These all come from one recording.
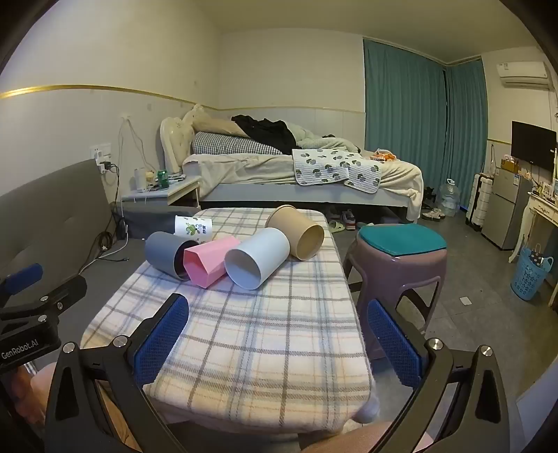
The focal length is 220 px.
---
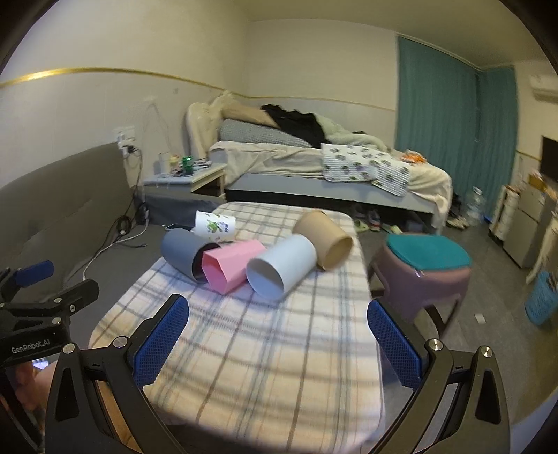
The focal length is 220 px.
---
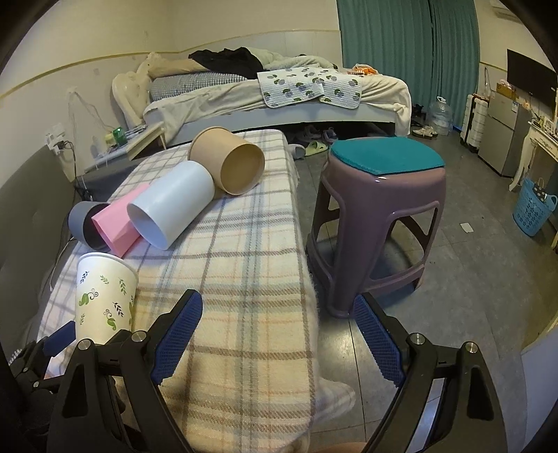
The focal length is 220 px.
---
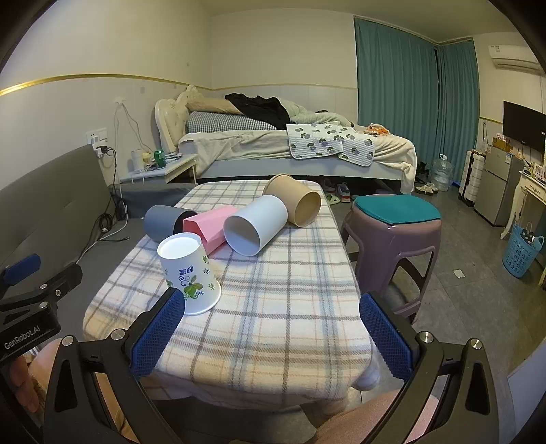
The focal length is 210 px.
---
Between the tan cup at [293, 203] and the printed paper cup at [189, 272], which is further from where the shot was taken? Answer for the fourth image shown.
tan cup
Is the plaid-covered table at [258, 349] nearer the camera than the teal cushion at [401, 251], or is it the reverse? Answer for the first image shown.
plaid-covered table
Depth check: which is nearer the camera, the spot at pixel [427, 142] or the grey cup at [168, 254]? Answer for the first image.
grey cup at [168, 254]
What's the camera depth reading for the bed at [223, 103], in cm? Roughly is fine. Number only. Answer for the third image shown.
120
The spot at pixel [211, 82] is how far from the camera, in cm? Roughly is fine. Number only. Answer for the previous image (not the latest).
120
